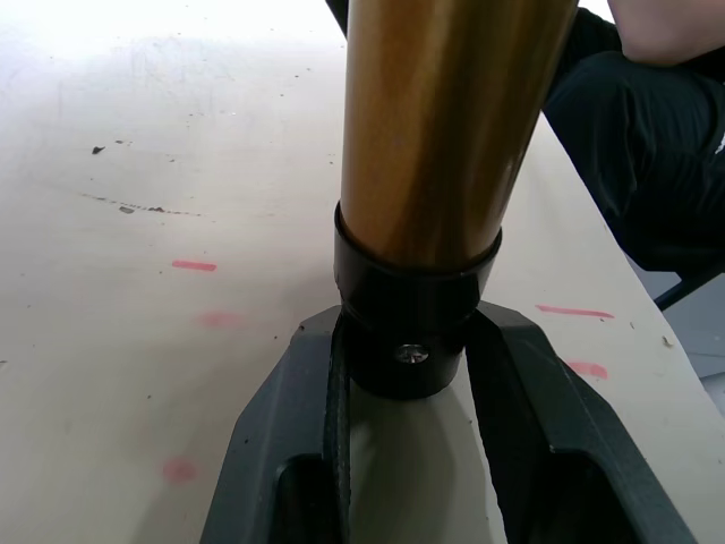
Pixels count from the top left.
Q: Depth of point (43, 108) from the viewer? Round it. Spell it out.
A: fifteen centimetres
Q: I want to know how far point (87, 525) is from the camera. Round it. Spell it out.
A: seven centimetres
Q: how far point (245, 416) from point (87, 525)
Round it. Spell it out.
A: four centimetres
Q: Point (256, 88) is how far from point (189, 88)? Round it. Spell it out.
A: three centimetres
Q: What's the z-distance of point (632, 324) from the camera? Round it. Spell it out.
A: thirteen centimetres
Q: Tell me the distance between the camera and point (666, 331). Round it. Spell it out.
A: thirteen centimetres
Q: What is the true 3D distance from point (43, 108) to point (632, 324)? Round it. Spell it out.
A: twenty centimetres
Q: Judging by depth only, is point (189, 88) nearer to the viewer than point (245, 416)?
A: no
